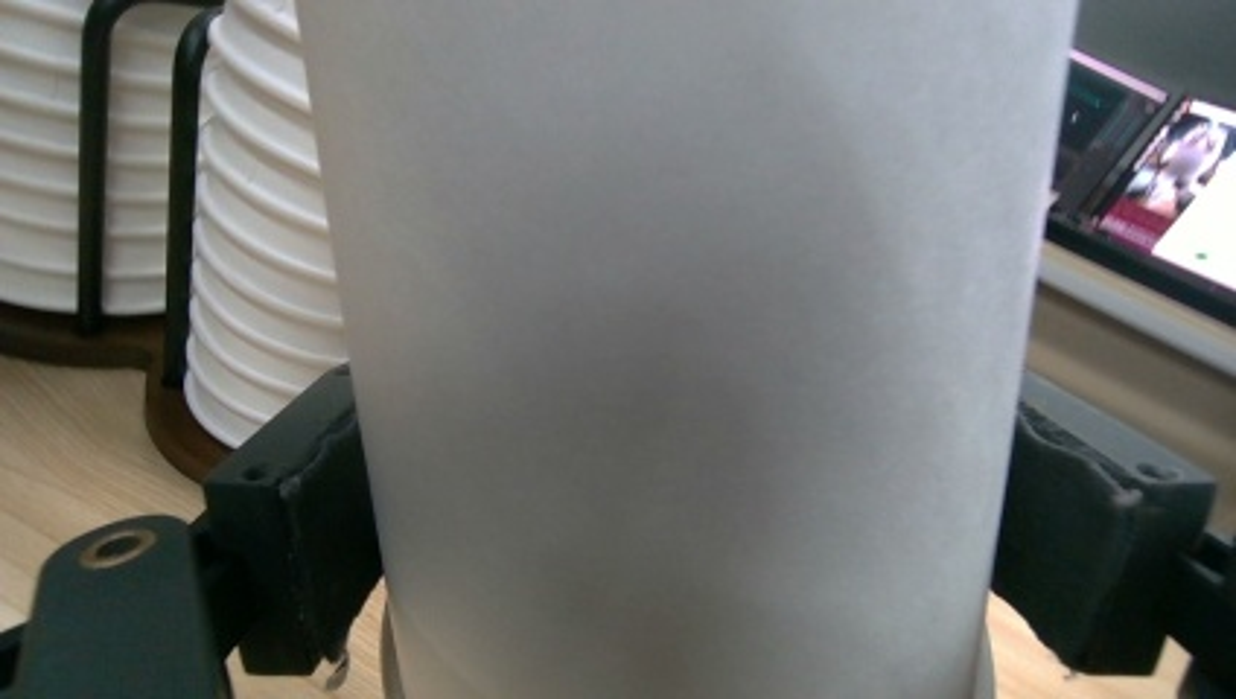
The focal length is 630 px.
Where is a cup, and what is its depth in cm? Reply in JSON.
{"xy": [671, 318], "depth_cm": 4.8}
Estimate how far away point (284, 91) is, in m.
0.147
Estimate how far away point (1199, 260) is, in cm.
152.1
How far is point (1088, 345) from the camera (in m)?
1.354
